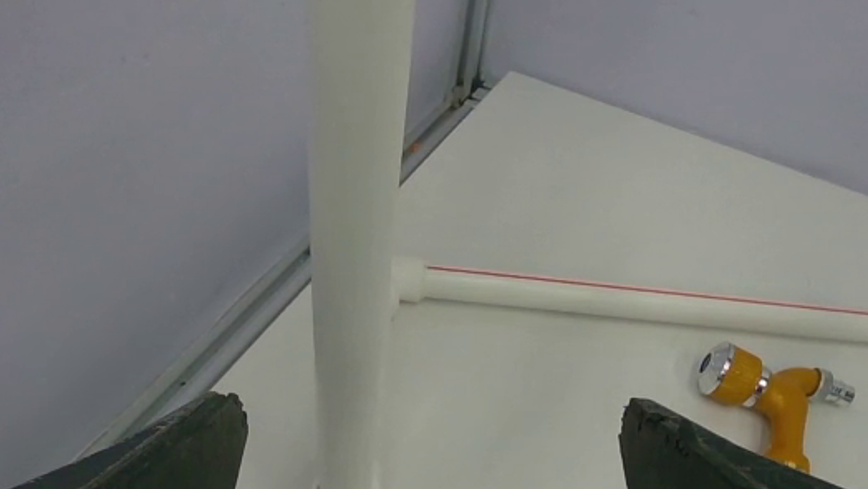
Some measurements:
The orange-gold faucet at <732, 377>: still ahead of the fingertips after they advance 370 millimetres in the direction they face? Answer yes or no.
No
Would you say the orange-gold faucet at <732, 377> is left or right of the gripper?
right
